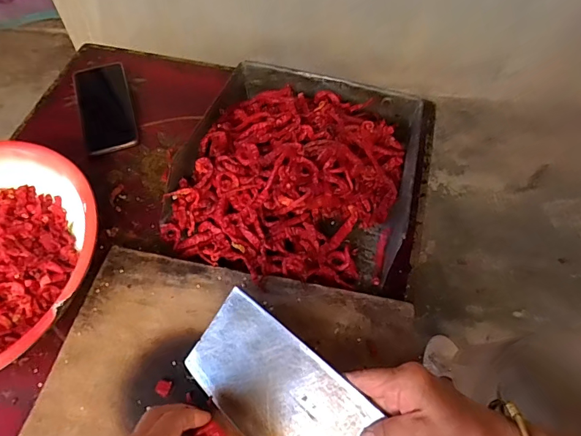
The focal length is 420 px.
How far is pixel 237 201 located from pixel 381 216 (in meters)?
0.177

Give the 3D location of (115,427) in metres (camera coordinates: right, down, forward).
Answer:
(-0.161, 0.192, 0.382)

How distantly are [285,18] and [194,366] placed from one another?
0.921 metres

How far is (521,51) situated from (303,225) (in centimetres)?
104.8

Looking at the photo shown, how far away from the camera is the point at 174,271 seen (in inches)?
18.09

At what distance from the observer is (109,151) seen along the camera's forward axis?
1.928 feet

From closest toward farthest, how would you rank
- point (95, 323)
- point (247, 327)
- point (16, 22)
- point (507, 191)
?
point (247, 327)
point (95, 323)
point (507, 191)
point (16, 22)

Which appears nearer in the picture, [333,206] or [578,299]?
[333,206]

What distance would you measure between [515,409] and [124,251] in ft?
1.312

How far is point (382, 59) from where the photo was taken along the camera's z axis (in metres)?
1.188

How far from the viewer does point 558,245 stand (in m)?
0.958

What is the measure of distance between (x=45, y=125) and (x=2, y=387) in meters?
0.369

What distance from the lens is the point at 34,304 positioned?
1.461ft

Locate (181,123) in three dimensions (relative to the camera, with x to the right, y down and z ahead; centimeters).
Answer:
(-16.3, -14.1, 62.3)

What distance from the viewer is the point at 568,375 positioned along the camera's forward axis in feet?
1.348

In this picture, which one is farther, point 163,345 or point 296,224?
point 296,224

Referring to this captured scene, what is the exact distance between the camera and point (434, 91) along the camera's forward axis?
1250 mm

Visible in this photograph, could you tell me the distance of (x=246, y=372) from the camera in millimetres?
381

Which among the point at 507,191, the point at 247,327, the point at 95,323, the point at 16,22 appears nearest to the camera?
the point at 247,327

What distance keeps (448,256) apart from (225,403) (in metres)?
0.719

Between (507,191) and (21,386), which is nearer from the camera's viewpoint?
(21,386)

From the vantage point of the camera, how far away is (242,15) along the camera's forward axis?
1.050 m

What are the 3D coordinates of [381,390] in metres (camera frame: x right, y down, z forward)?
(0.070, 0.134, 0.328)
